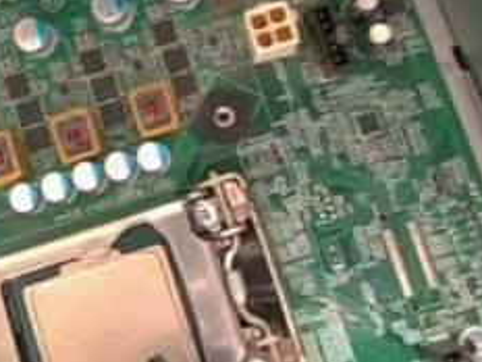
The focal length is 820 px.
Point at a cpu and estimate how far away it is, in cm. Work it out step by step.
Position in the image: (106, 323)
Endpoints: (41, 355), (184, 312)
Span in the image = √((184 - 41)² + (355 - 312)²) = 149 px
Physical span ≈ 3.2 cm
Depth = focal length · physical span / span in the image = 820 · 3.2 / 149 = 17.6 cm
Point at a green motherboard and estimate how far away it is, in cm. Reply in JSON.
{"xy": [158, 127], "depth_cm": 18.5}
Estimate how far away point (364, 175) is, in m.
0.186
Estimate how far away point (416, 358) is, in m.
0.178
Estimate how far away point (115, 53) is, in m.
0.195
